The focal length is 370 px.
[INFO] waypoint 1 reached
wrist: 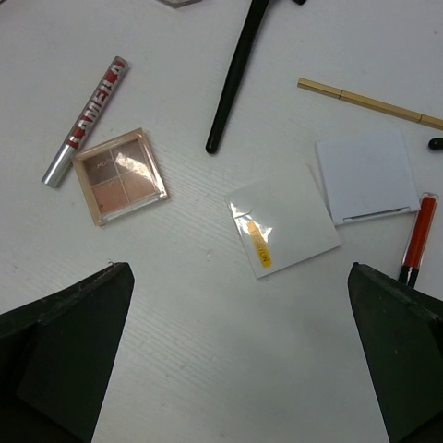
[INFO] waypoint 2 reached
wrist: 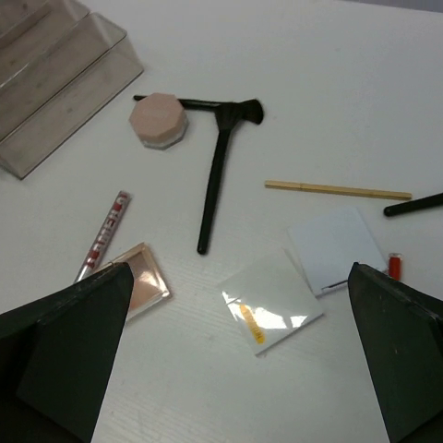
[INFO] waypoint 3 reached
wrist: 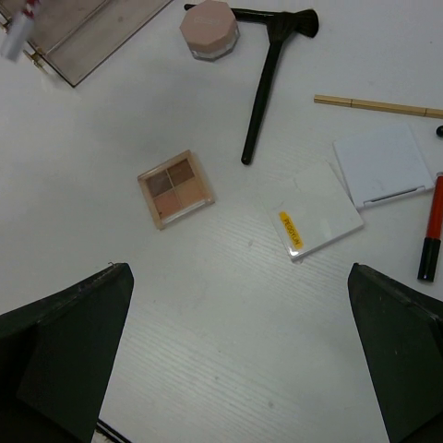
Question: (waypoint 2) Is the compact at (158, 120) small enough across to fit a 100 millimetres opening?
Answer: yes

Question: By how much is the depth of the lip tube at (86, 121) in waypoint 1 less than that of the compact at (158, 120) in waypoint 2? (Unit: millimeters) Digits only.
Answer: 109

